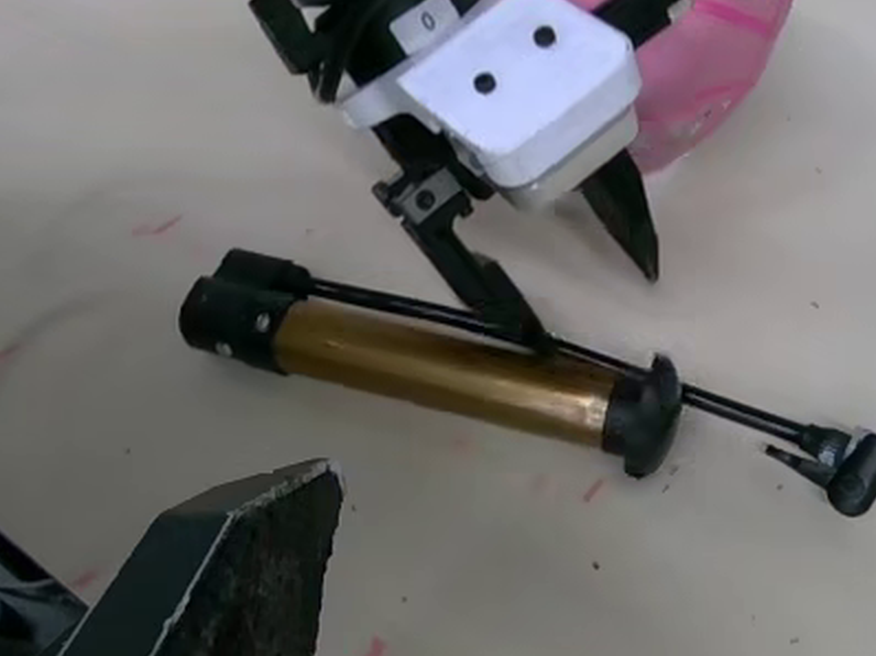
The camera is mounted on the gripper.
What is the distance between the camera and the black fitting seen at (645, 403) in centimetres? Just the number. 29
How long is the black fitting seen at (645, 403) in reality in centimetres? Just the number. 4
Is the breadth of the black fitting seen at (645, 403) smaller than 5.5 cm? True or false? True
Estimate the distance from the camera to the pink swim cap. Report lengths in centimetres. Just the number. 31
